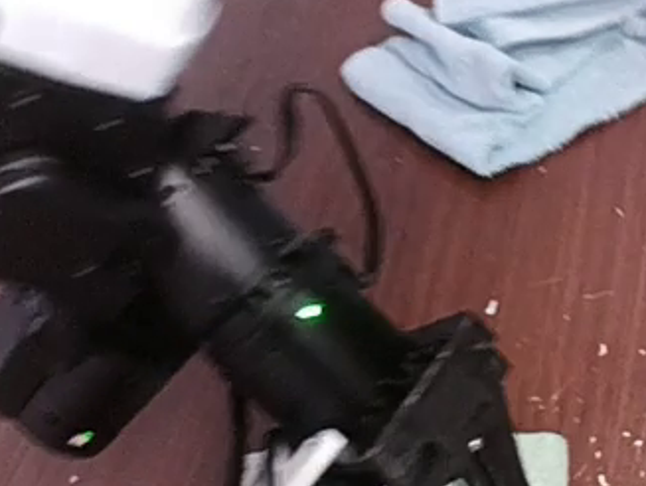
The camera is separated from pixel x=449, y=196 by 40.2 centimeters.
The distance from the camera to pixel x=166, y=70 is 15.7 centimeters.
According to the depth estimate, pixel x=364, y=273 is 37.3 centimeters from the camera.
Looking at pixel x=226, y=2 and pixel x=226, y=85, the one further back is pixel x=226, y=2.
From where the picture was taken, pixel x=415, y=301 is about 36.3 centimeters away.
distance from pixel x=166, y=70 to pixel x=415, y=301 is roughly 23.7 centimeters
